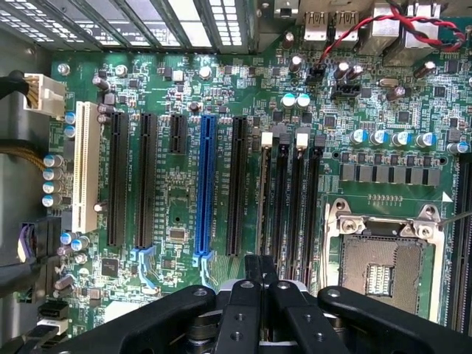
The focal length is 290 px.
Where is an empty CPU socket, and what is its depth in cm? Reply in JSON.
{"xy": [383, 269], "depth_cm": 18.5}
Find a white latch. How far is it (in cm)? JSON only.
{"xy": [268, 139], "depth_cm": 17.6}
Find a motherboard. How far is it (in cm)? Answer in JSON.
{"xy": [184, 207], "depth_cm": 19.7}
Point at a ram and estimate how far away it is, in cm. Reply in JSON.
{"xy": [265, 199], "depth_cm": 18.9}
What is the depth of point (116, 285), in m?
0.203
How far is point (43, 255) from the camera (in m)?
0.189
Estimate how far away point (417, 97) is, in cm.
18.2
